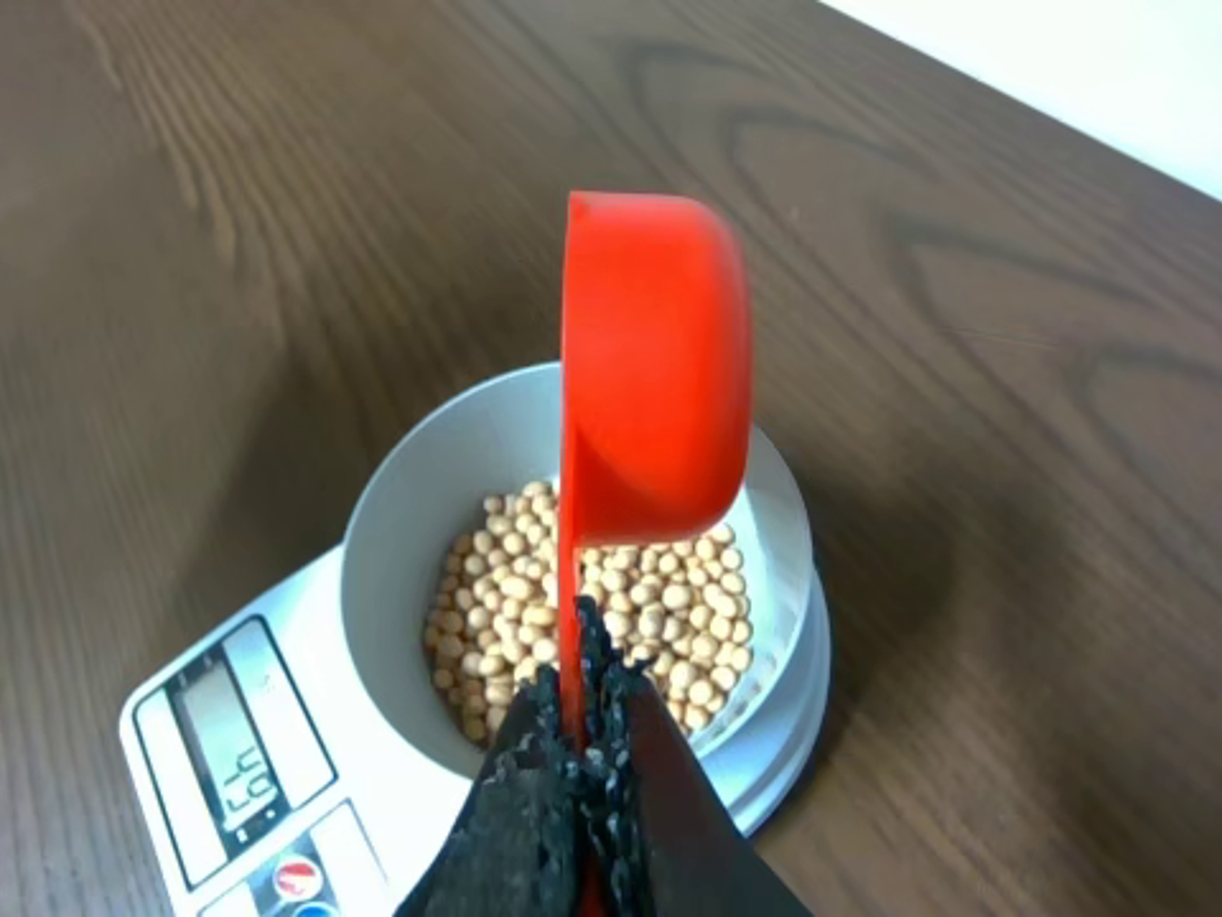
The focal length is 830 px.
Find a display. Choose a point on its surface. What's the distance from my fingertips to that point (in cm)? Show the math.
Where the fingertips would meet: at (560, 758), depth ≈ 9.5 cm
Display: at (222, 729), depth ≈ 26.6 cm
Ahead = object depth - fingertip depth = 26.6 - 9.5 = 17.1 cm
Right of the fingertips ≈ -11.0 cm
Down from the fingertips ≈ 5.4 cm
Total distance = √(ahead² + right² + down²) = √(17.1² + (-11.0)² + 5.4²) = 21.0 cm
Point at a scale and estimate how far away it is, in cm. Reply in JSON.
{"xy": [296, 803], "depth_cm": 24.9}
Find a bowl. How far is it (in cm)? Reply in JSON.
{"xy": [482, 447], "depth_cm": 24.7}
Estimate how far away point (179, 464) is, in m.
0.35
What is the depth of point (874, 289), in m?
0.34
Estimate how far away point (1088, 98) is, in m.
0.36
